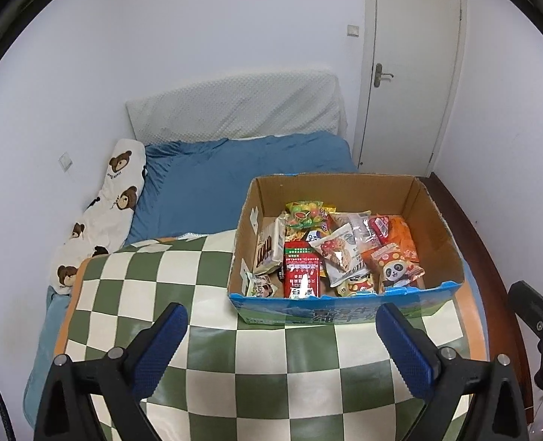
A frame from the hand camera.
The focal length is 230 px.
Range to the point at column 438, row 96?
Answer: about 132.9 centimetres
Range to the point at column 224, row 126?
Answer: about 151.7 centimetres
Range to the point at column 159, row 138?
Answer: about 152.4 centimetres
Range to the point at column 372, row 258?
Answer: about 34.6 centimetres
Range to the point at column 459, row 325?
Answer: about 26.7 centimetres
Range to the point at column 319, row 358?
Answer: about 29.1 centimetres
